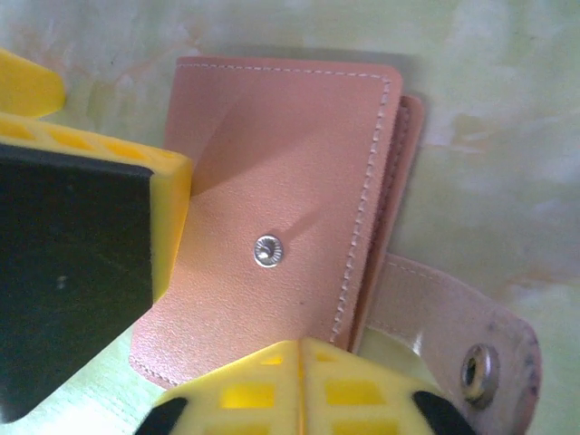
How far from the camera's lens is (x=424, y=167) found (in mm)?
92

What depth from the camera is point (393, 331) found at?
95 mm

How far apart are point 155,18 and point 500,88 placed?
0.121 meters

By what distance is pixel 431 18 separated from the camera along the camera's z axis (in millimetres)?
90

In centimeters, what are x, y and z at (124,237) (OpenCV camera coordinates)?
(-3.3, 0.4, 7.0)

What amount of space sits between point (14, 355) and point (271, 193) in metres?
0.064

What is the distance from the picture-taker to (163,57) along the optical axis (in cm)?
13.1

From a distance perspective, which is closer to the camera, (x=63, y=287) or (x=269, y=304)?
(x=63, y=287)

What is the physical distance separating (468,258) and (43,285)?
0.092 m

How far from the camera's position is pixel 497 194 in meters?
0.085

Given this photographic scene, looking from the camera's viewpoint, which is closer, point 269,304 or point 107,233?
point 107,233

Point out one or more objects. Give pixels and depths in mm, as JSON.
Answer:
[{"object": "card holder", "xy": [281, 154], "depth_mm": 96}, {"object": "metal stud", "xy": [268, 251], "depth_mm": 97}]

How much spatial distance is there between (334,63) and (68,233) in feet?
0.237

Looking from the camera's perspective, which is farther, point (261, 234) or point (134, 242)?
point (261, 234)

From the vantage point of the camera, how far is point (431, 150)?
0.300ft

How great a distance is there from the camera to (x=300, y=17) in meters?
0.107

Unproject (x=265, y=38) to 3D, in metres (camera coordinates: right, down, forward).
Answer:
(-0.008, -0.057, 0.112)

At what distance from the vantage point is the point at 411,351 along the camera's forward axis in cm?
9.5
